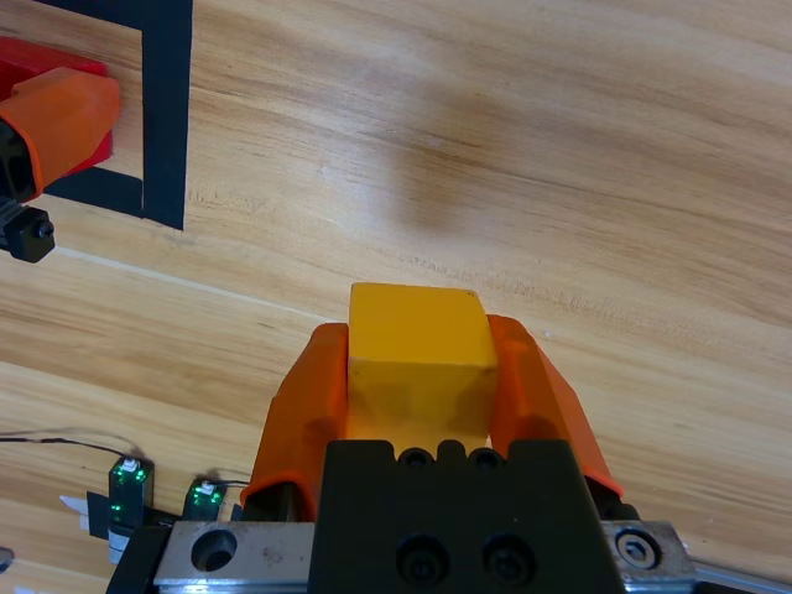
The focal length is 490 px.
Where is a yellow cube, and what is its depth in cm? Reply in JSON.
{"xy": [422, 349], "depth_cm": 12.5}
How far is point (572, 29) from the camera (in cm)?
17.8
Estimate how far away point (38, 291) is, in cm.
26.1
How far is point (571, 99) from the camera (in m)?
0.190
